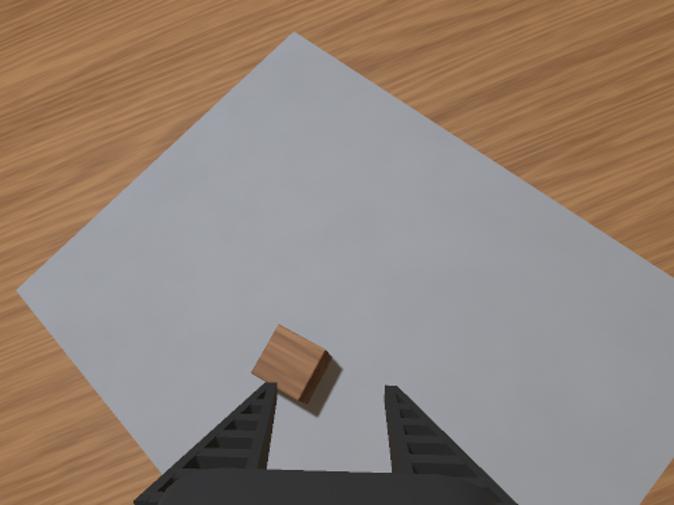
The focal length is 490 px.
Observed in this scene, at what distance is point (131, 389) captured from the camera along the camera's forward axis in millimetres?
366

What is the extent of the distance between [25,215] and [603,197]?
1.597 feet

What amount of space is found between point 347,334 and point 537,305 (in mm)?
137

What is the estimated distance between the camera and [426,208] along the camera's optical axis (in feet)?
1.277

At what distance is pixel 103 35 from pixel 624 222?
515 mm

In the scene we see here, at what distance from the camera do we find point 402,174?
402mm

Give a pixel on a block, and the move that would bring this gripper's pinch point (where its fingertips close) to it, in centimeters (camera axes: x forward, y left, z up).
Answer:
(292, 364), offset (16.9, 2.7, -3.1)

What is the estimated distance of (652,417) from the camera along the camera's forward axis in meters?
0.321

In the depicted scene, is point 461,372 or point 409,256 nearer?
point 461,372

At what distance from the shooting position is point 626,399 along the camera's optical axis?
32.6 cm

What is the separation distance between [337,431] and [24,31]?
0.527m

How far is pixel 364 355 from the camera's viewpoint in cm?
35.5

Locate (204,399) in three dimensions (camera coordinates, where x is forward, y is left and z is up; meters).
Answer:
(0.357, 0.098, -0.109)

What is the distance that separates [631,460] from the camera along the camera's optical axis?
0.314 metres

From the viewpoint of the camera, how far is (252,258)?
0.391 m

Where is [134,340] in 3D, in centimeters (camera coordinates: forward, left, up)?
(37.9, 16.0, -6.9)
